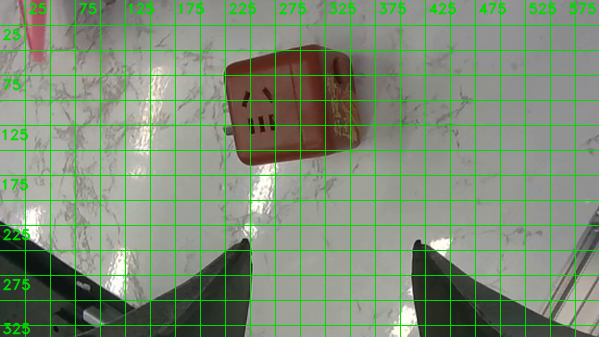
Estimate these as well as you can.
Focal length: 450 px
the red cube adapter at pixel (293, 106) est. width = 7.4cm
